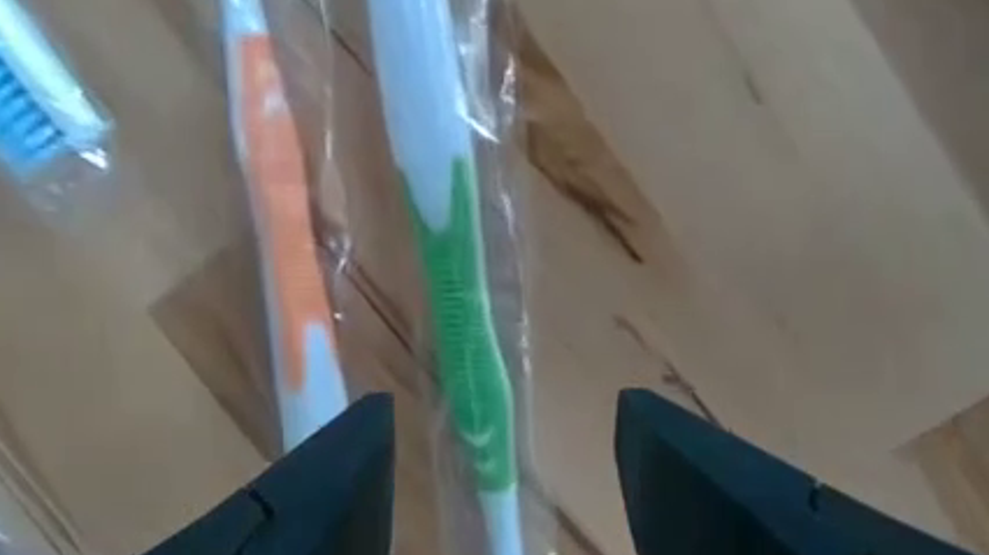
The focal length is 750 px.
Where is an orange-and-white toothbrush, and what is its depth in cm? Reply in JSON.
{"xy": [282, 219], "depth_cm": 13.2}
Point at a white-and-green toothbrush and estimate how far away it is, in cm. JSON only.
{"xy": [467, 312], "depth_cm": 12.8}
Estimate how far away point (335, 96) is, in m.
0.130
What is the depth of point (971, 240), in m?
0.123
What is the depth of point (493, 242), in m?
0.132
